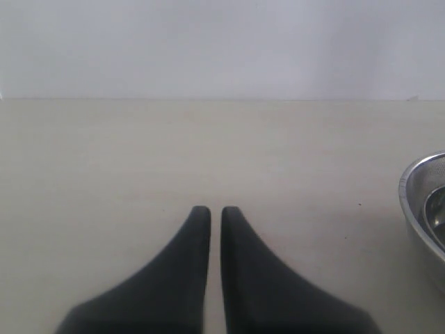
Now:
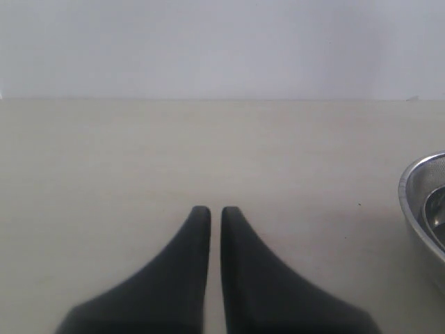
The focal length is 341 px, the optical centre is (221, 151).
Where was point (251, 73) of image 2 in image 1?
[251, 73]
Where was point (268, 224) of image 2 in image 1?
[268, 224]
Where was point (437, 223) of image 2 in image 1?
[437, 222]
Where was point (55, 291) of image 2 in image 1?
[54, 291]
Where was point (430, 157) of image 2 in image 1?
[431, 157]
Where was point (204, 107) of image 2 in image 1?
[204, 107]
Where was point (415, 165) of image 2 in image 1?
[415, 165]
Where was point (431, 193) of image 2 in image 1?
[431, 193]
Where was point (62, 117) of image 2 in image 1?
[62, 118]
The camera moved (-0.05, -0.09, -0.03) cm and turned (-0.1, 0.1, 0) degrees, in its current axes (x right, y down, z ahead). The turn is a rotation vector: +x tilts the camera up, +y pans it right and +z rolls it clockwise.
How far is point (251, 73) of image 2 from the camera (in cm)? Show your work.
Match in image 1: (251, 73)
Lens distortion: small
Corrected for the turn = (251, 73) rotated by (0.1, -0.1, 0) degrees = (250, 72)
Parallax in x = 250 − 251 = -1 px, too small to triangulate
Estimated depth ≈ 65.5 cm
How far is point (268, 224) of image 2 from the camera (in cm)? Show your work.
Match in image 1: (268, 224)
Lens distortion: small
Corrected for the turn = (268, 224) rotated by (0.1, -0.1, 0) degrees = (267, 223)
Parallax in x = 267 − 268 = -1 px, too small to triangulate
Estimated depth ≈ 38.5 cm
